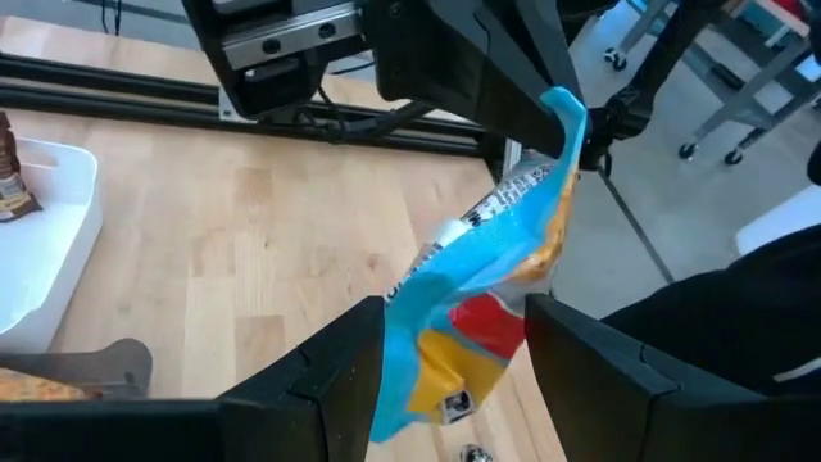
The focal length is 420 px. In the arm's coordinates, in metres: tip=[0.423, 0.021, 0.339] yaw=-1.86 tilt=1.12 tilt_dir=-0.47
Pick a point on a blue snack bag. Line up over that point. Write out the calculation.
Blue snack bag: at (482, 289)
Going straight down, the gripper lands at: (452, 307)
Error right in the picture ≈ 0.004 m
Error up in the picture ≈ 0.000 m
Picture right, in the arm's axes = (cos(yaw), sin(yaw)) = (cos(-1.86), sin(-1.86)) = (-0.285, -0.958)
Picture up, in the arm's axes = (-sin(yaw), cos(yaw)) = (0.958, -0.285)
Move = error right × picture right + error up × picture up = 0.004 × (-0.285, -0.958) + 0.000 × (0.958, -0.285) = (-0.001, -0.004) m
Target = tip + move = (0.423, 0.021) + (-0.001, -0.004) = (0.422, 0.017) m
Distance to move = √((-0.001)² + (-0.004)²) = 0.004 m
Lined up before the move (within 0.02 m)? 0.004 < 0.02, so yes
